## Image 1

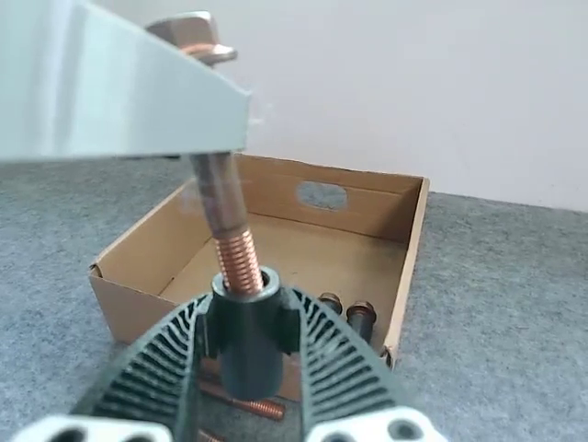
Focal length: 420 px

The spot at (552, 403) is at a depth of 9 inches.
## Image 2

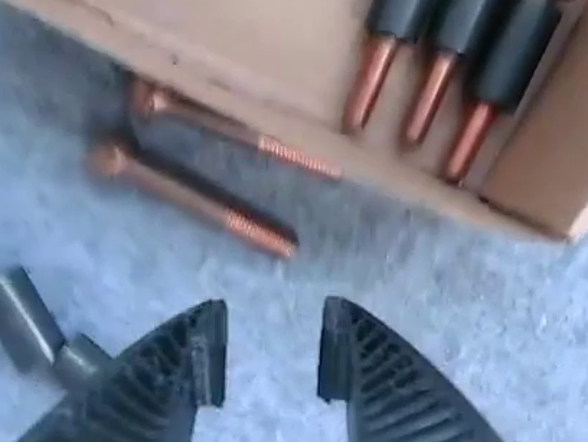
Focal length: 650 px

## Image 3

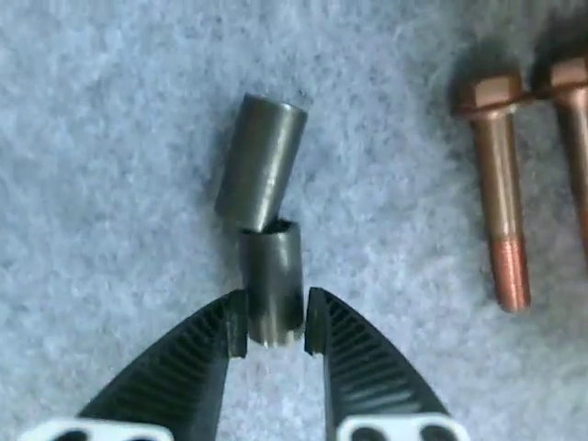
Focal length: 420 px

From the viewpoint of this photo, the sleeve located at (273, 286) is 4 inches away.
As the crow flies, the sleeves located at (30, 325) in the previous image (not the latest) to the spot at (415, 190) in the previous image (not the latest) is 6 inches.
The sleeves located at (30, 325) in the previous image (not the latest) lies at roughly 9 inches from the camera.
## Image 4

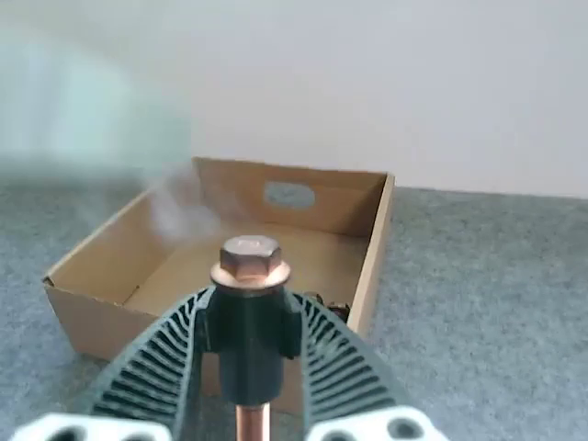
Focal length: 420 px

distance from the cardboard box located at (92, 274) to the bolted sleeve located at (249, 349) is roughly 8 inches
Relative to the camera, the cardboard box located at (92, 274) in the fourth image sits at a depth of 11 inches.
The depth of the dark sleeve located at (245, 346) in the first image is 5 inches.
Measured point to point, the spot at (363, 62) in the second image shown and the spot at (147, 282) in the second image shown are 4 inches apart.
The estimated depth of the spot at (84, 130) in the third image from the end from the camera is 9 inches.
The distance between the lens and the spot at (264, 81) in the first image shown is 17 inches.
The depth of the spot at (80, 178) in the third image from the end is 9 inches.
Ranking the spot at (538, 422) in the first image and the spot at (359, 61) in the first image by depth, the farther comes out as the spot at (359, 61) in the first image.
